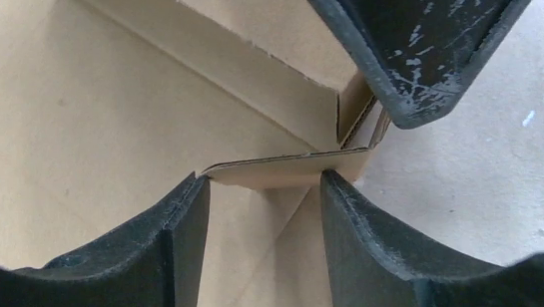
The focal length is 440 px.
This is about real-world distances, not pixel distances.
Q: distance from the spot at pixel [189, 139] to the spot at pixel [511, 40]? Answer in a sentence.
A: The real-world distance between the spot at pixel [189, 139] and the spot at pixel [511, 40] is approximately 16.8 centimetres.
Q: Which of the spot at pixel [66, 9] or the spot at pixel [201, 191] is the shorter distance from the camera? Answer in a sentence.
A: The nearer to the camera, of the spot at pixel [66, 9] and the spot at pixel [201, 191], is the spot at pixel [201, 191].
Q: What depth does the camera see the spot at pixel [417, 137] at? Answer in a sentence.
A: Seen from the camera, the spot at pixel [417, 137] lies at a depth of 20.6 centimetres.
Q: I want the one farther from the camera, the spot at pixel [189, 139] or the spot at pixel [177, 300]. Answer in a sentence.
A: Of the two, the spot at pixel [189, 139] and the spot at pixel [177, 300], the farther is the spot at pixel [189, 139].
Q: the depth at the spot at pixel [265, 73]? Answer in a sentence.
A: The camera sees the spot at pixel [265, 73] at a depth of 21.7 centimetres.
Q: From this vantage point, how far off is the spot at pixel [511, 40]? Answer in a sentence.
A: Measured from the camera, the spot at pixel [511, 40] is 21.4 centimetres away.
